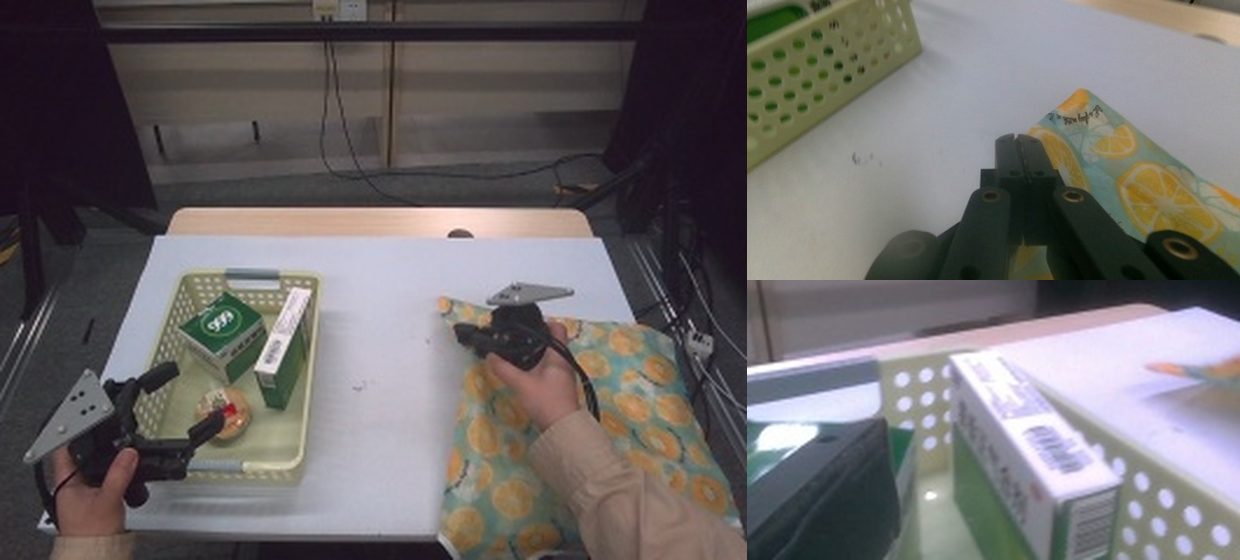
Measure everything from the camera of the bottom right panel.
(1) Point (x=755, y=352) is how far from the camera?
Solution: 1.566 meters
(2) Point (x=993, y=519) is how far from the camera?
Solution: 0.255 meters
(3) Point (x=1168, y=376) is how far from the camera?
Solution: 0.508 meters
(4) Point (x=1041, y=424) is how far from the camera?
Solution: 0.226 meters
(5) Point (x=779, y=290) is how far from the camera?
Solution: 1.538 meters
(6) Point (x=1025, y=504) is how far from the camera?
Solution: 0.211 meters
